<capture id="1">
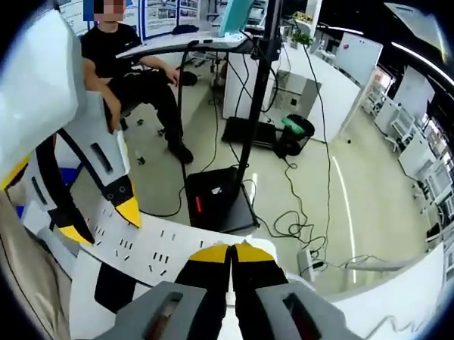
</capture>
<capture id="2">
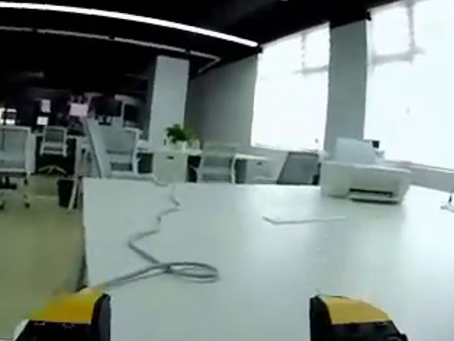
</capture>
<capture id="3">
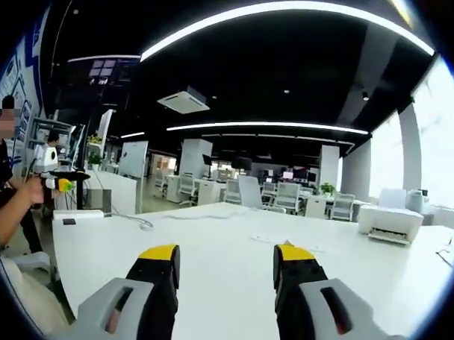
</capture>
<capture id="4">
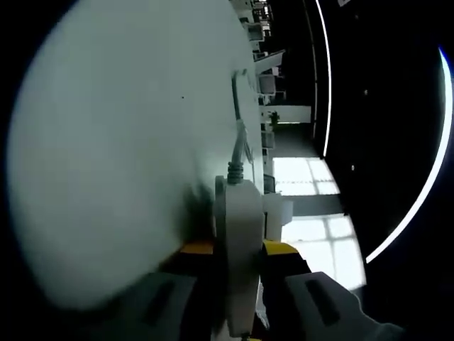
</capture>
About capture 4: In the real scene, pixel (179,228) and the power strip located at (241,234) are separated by 0.04 m, point to point.
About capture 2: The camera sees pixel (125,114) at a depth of 5.43 m.
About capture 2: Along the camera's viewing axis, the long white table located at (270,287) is 0.40 m out.
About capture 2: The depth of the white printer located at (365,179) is 1.28 m.
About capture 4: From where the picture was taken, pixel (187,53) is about 0.08 m away.
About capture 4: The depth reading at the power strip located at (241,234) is 0.09 m.
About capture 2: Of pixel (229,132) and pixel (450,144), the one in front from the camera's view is pixel (450,144).
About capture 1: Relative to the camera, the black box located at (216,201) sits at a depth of 0.94 m.
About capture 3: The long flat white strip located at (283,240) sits 0.53 m from the camera.
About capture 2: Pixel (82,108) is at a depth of 4.92 m.
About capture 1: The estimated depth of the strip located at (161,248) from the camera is 0.13 m.
